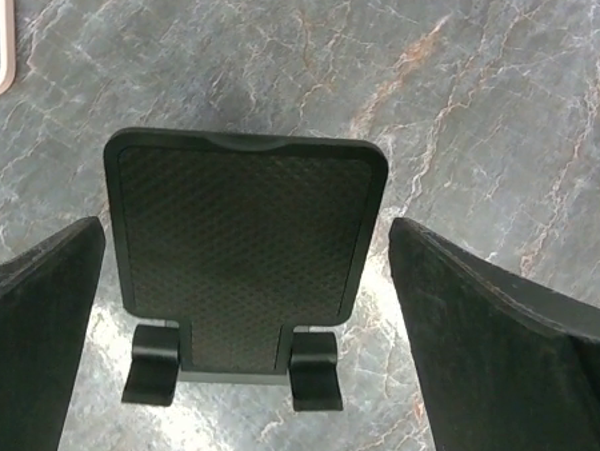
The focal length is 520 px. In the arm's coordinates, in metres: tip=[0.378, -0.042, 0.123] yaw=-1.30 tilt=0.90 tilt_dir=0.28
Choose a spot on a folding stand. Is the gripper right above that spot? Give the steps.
Folding stand: at (242, 232)
Going straight down, the gripper lands at: (245, 230)
Offset right in the image ≈ -0.001 m
Offset up in the image ≈ 0.001 m
Image right, in the arm's axes = (cos(yaw), sin(yaw)) = (cos(-1.30), sin(-1.30)) = (0.267, -0.964)
Image up, in the arm's axes = (-sin(yaw), cos(yaw)) = (0.964, 0.267)
Move = offset right × image right + offset up × image up = -0.001 × (0.267, -0.964) + 0.001 × (0.964, 0.267) = (0.001, 0.001) m
Goal = tip + move = (0.378, -0.042) + (0.001, 0.001) = (0.379, -0.041) m
Distance to move = √(0.001² + 0.001²) = 0.001 m
Lined up (within 0.02 m)? 0.001 < 0.02, so yes
